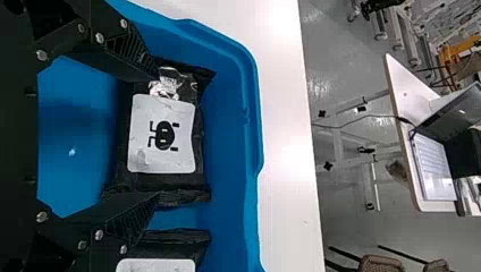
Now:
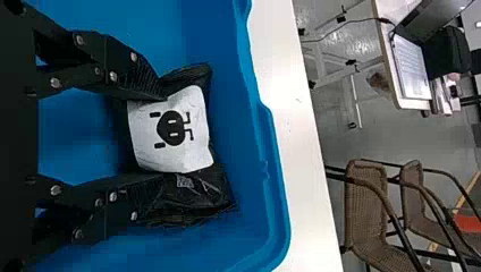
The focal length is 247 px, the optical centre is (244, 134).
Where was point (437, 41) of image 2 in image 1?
[460, 142]
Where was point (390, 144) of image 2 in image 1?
[412, 232]
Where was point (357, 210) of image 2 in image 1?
out of view
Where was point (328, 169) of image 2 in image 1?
[340, 253]
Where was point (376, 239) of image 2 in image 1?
out of view
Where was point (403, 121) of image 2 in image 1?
hidden
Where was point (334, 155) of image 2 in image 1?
[347, 238]
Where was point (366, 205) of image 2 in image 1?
out of view
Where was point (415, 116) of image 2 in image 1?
hidden
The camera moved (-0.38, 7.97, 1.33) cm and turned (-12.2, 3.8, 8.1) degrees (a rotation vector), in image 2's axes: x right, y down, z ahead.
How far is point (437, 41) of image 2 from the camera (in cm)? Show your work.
In image 1: (460, 142)
Lens distortion: small
With the camera's turn undone = (460, 142) rotated by (12.2, -3.8, -8.1) degrees = (434, 61)
Disparity in y = 61 − 41 = 20 px
Pixels from centre = 61 − 134 = -73 px
Depth = (focal length × move down − pixels from centre × move ahead) ÷ disparity = (247 × 7.97 − (-73) × 1.33) ÷ 20 = (1968.59 − (-97.09)) ÷ 20 = 2065.68 ÷ 20 = 103.3 cm
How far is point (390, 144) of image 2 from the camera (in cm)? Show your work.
In image 1: (412, 232)
Lens distortion: small
With the camera's turn undone = (412, 232) rotated by (12.2, -3.8, -8.1) degrees = (389, 152)
Disparity in y = 152 − 144 = 8 px, too small to triangulate
Depth by eye ≈ 238.9 cm
